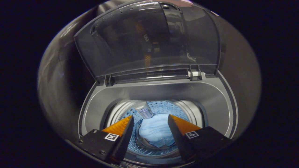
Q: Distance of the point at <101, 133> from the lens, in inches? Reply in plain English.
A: Roughly 2.5 inches from the viewpoint.
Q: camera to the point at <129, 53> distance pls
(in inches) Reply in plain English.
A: Depth: 6.2 inches.
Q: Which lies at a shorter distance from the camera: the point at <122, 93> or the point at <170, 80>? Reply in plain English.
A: Pretty sure it's the point at <170, 80>.
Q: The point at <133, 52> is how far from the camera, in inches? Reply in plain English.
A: About 6.1 inches from the camera.
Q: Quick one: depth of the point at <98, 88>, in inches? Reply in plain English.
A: Roughly 7.5 inches from the viewpoint.
